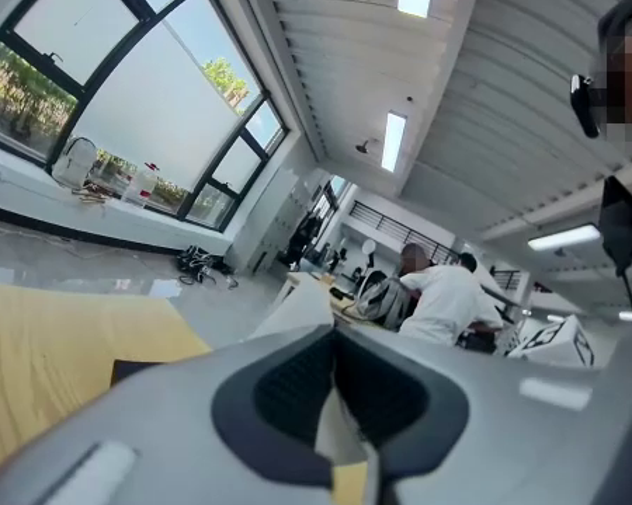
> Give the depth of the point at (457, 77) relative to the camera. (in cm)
116.7 cm.
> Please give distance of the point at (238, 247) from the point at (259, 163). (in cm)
137.7 cm.
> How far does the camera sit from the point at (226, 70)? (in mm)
1790 mm.
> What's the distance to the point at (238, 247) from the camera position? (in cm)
320.0 cm.
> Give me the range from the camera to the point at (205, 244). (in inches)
107.8 in.
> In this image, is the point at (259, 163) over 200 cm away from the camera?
Yes.
